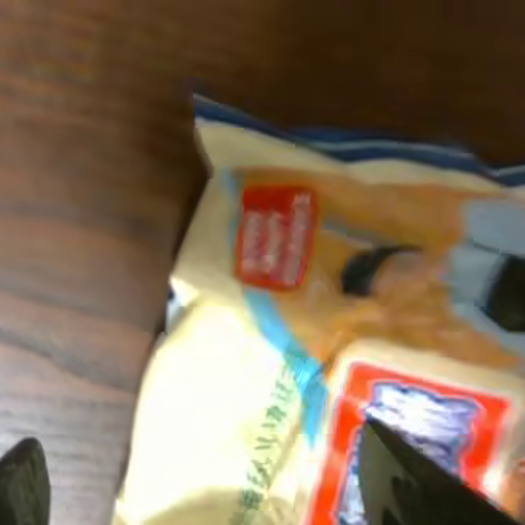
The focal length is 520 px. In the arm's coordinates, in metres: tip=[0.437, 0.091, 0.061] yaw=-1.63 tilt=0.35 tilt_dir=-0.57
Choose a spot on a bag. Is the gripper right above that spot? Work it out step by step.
Bag: pixel (378, 273)
Where the gripper would land: (160, 398)
Error right in the image ≈ 0.050 m
Error up in the image ≈ 0.034 m
Image right, in the arm's axes = (cos(yaw), sin(yaw)) = (cos(-1.63), sin(-1.63)) = (-0.059, -0.998)
Image up, in the arm's axes = (-sin(yaw), cos(yaw)) = (0.998, -0.059)
Move = error right × image right + error up × image up = 0.050 × (-0.059, -0.998) + 0.034 × (0.998, -0.059) = (0.031, -0.052) m
Target = tip + move = (0.437, 0.091) + (0.031, -0.052) = (0.468, 0.039) m
Length of the move = √(0.031² + (-0.052)²) = 0.061 m
Lined up (within 0.02 m)? 0.061 ≥ 0.02, so no
